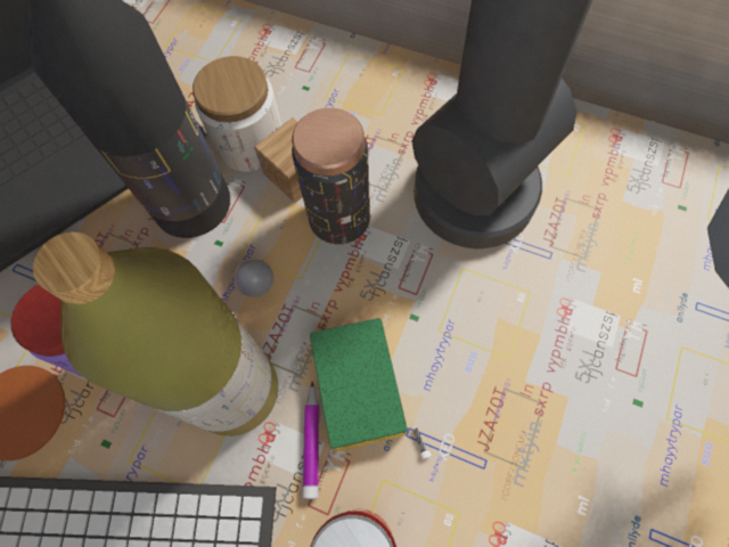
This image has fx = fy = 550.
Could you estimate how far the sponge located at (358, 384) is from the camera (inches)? 19.8 in
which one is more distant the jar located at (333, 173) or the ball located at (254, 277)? The ball
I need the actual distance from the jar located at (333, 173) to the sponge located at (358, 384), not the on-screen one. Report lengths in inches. 7.5 in
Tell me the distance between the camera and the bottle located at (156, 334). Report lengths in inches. 11.6 in
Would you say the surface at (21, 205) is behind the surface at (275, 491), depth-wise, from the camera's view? Yes
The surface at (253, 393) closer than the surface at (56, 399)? Yes
